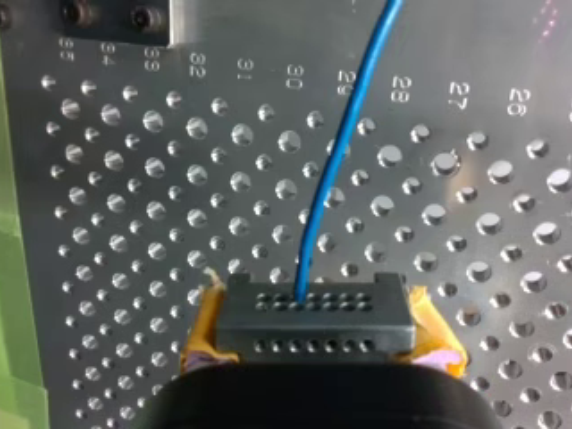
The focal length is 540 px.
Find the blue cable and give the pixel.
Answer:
(329, 185)

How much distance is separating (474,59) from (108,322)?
0.685 feet

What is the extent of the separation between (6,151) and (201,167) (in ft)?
0.327

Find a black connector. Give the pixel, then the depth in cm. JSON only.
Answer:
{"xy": [317, 310], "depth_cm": 11.0}

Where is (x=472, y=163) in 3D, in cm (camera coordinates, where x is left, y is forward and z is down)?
(-6.8, 19.4, -1.8)

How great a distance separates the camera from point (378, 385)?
7.7 centimetres

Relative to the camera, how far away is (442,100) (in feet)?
0.625

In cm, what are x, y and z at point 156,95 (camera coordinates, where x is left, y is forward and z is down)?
(5.3, 22.5, -4.9)

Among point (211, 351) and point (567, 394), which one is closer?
point (211, 351)

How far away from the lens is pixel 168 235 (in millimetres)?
246

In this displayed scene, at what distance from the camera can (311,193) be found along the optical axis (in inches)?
8.54

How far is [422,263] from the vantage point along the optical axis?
0.214 metres

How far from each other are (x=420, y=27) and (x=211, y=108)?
0.282ft

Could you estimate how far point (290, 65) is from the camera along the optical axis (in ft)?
0.667

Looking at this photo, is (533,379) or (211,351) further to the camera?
(533,379)

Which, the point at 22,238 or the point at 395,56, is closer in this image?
the point at 395,56

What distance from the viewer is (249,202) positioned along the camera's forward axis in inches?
8.96

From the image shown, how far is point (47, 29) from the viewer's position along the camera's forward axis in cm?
23.1

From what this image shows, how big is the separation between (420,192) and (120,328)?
0.165 meters
